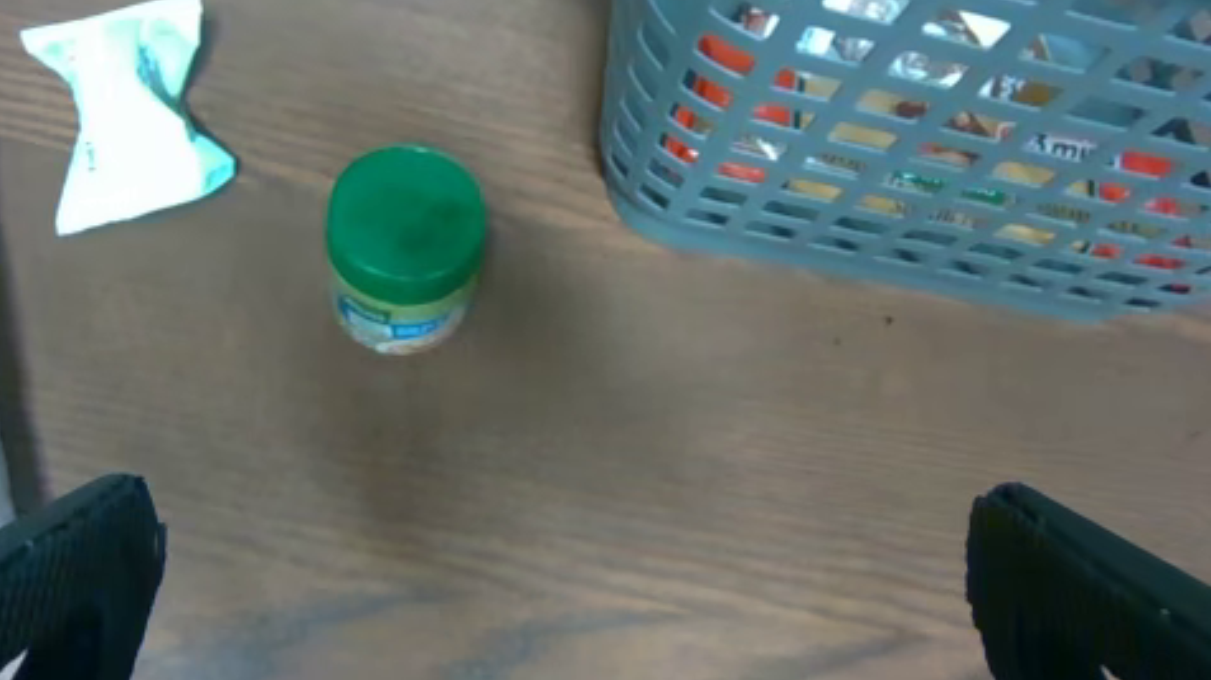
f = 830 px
Measured end to end, the green-lidded jar is approximately 9.6 centimetres.
Measured in 3D, the distance from the white-green sachet at x=130, y=107 to the green-lidded jar at x=407, y=252 is 15.8 centimetres.
The span of the green-lidded jar from edge to edge is 6.3 centimetres.
The green-lidded jar has a depth from the camera of 33.2 centimetres.
The white-green sachet has a depth from the camera of 37.7 centimetres.
